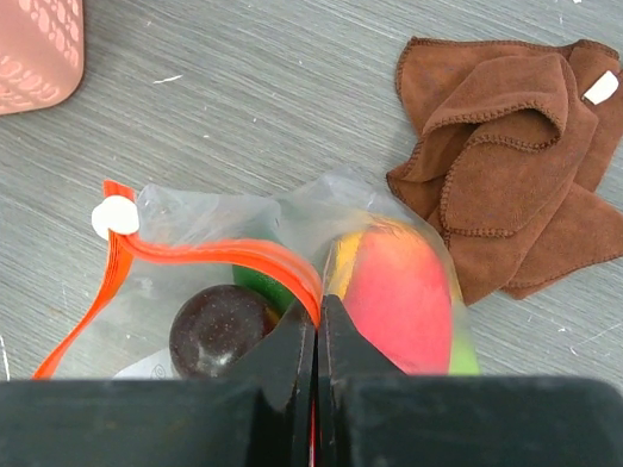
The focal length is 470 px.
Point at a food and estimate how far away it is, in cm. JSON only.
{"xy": [223, 322], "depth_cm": 25.8}
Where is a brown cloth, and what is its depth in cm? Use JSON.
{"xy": [505, 167], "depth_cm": 32.3}
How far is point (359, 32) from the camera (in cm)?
39.8
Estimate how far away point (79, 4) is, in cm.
38.3
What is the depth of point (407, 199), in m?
0.37
